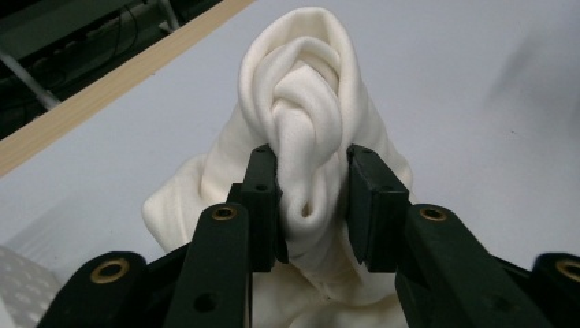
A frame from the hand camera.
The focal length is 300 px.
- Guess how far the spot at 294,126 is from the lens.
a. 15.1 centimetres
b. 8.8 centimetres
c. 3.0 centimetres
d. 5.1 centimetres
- b
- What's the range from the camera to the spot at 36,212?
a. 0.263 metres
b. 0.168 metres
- a
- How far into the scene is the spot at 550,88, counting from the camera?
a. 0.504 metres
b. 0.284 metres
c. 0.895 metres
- b
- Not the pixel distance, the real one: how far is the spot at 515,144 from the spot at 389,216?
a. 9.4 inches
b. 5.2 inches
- a
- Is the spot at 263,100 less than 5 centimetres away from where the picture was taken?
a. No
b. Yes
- a
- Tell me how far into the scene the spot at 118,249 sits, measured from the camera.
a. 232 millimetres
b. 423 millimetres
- a
